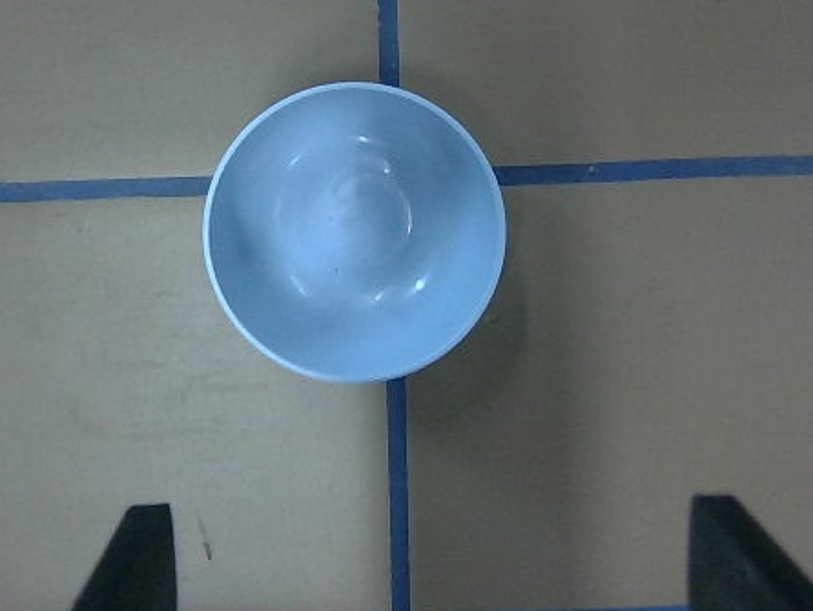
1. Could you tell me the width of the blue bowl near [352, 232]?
Around 5 inches, I'd say.
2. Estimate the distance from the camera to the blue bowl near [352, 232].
Depth: 17 inches.
